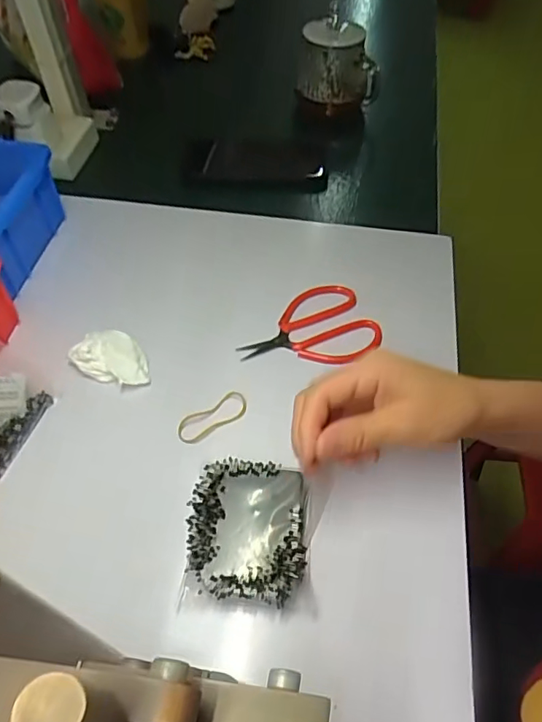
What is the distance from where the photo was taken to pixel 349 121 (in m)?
0.72

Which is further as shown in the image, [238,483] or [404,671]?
[238,483]

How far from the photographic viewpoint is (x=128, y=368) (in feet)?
1.33

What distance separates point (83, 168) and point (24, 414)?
37.9cm

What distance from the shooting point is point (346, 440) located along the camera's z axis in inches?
11.53

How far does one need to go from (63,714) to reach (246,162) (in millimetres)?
759

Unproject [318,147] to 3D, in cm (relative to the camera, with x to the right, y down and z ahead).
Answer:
(6.8, -27.2, 74.2)

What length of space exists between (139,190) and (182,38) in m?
0.30

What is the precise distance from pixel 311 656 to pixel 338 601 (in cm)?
3.5

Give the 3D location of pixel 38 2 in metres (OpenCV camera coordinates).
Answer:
(-0.231, -0.353, 0.618)

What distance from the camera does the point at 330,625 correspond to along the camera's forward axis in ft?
0.93

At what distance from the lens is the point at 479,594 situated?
21.04 inches

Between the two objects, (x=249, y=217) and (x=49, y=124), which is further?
(x=49, y=124)

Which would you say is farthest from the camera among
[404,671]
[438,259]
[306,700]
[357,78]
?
[357,78]

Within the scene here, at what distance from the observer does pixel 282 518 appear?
314 mm

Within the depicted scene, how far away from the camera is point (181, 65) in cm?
84.3

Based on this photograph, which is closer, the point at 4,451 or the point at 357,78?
the point at 4,451

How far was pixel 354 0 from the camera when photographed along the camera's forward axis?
3.301 ft

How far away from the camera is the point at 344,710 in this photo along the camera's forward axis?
25.5cm

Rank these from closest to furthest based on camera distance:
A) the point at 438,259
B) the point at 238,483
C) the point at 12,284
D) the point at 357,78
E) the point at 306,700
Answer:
the point at 306,700 < the point at 238,483 < the point at 12,284 < the point at 438,259 < the point at 357,78

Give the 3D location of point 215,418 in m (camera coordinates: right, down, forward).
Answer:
(-0.039, 0.046, 0.382)

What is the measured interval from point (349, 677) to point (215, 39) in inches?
34.44

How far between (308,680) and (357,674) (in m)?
0.03
